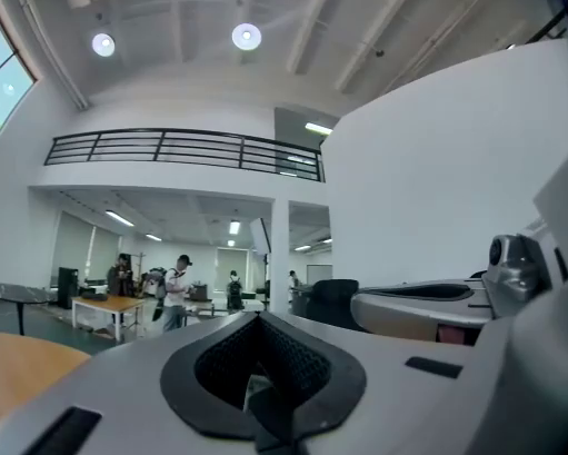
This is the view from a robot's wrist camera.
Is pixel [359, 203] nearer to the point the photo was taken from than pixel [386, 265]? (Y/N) N
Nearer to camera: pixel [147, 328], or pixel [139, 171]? pixel [139, 171]
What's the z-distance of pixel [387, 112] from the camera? Estimated at 1.63m.
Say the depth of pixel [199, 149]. I'd say 2.45m.
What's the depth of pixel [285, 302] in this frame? Roughly 2.19m from the viewpoint.
